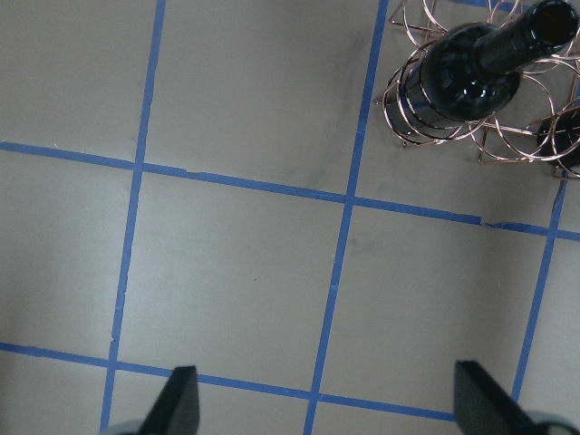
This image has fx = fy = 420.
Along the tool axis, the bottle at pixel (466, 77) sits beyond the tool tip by 15.1 centimetres.
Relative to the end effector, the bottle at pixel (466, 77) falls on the right.
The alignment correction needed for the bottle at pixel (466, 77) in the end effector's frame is 11.2 centimetres right and 14.5 centimetres up.
